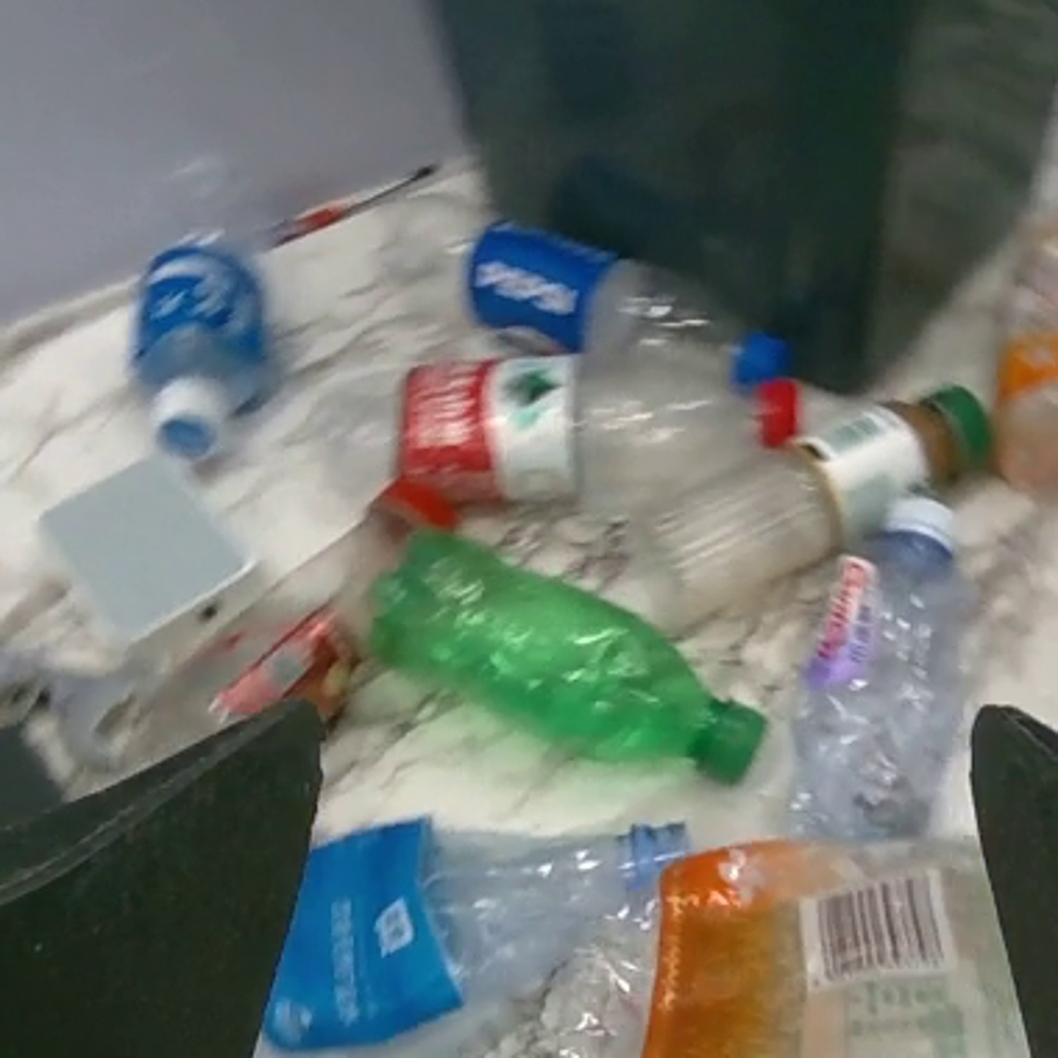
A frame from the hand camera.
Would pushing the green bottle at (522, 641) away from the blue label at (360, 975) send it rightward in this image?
yes

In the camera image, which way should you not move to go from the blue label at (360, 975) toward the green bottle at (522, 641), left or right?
left

